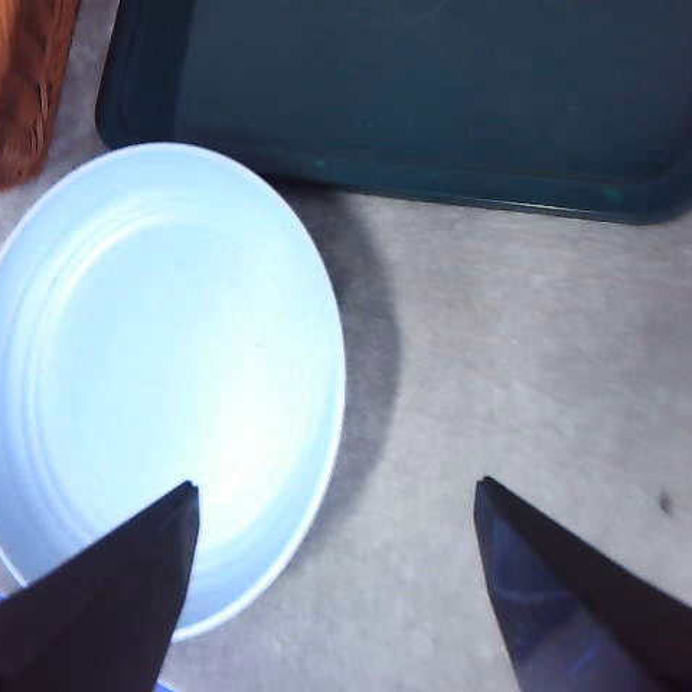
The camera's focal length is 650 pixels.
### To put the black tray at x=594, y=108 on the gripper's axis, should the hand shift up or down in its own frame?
up

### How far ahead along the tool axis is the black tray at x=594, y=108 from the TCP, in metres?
about 0.128 m

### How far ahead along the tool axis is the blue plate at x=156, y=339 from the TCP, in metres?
about 0.169 m

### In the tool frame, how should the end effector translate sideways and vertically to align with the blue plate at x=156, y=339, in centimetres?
left by 8.1 cm / down by 3.1 cm

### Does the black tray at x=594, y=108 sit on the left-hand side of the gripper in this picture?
no

